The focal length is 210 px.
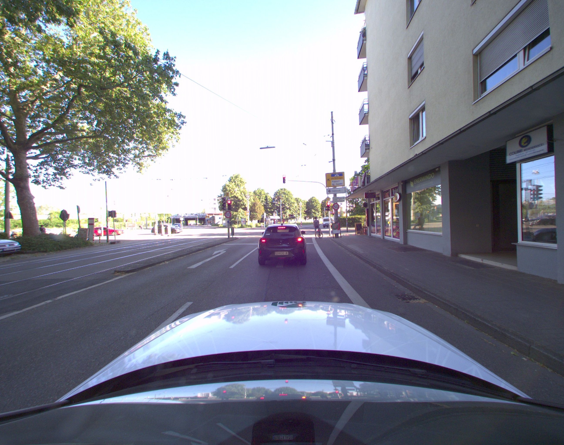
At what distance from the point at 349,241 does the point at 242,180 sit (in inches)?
2027

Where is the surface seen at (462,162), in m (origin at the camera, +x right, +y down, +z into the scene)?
(5.86, -1.93, 7.00)

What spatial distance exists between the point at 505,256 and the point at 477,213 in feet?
5.20

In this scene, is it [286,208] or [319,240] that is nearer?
[319,240]

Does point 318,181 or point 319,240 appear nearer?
point 319,240

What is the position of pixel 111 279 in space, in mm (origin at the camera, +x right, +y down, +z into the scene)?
(-4697, 1539, 5684)

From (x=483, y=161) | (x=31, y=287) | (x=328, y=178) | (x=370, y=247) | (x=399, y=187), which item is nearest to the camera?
(x=31, y=287)

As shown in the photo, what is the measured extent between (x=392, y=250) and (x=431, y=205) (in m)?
2.91

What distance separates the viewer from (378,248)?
946 centimetres

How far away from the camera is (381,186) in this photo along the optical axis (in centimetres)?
1215

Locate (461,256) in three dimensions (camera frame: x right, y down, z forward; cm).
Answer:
(566, 112, 682)

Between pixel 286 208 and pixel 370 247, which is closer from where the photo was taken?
pixel 370 247

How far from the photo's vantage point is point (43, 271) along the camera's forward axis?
696 centimetres

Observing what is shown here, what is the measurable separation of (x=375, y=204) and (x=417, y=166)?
25.2 ft

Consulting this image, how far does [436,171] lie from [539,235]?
3937 mm

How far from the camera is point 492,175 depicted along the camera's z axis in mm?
7121

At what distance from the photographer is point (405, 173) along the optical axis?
8.95m

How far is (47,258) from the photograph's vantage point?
1042cm

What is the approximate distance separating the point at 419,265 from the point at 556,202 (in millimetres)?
2947

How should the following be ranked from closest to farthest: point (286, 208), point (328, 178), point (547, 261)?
point (547, 261), point (328, 178), point (286, 208)

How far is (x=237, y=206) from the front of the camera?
198 ft

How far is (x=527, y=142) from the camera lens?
4.51 metres

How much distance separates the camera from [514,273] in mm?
4752
